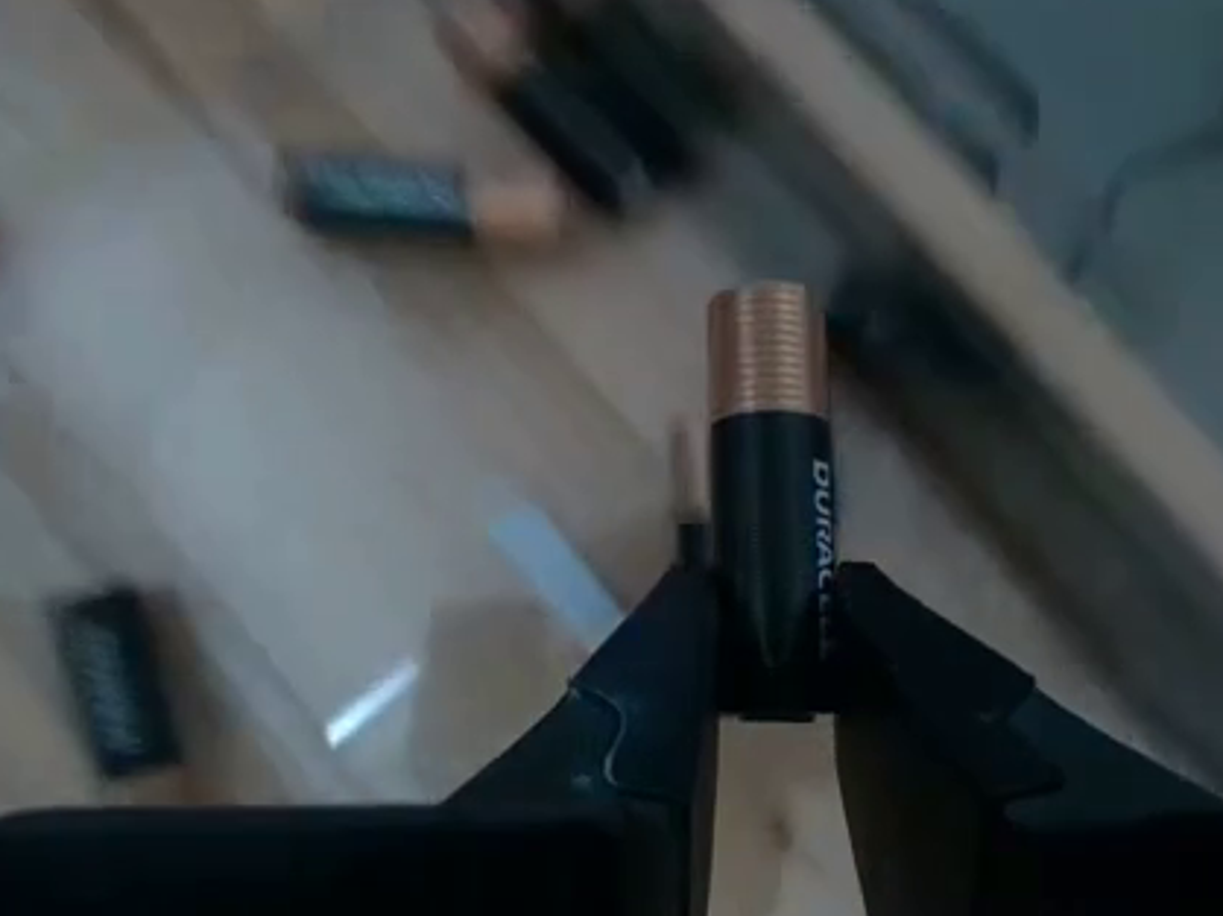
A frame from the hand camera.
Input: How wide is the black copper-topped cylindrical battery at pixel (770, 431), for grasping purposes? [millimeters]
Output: Looks like 13 mm.
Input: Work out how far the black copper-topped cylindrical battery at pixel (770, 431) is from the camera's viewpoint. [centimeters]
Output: Somewhere near 10.2 cm.
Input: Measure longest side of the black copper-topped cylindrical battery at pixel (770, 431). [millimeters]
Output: 48 mm or so.
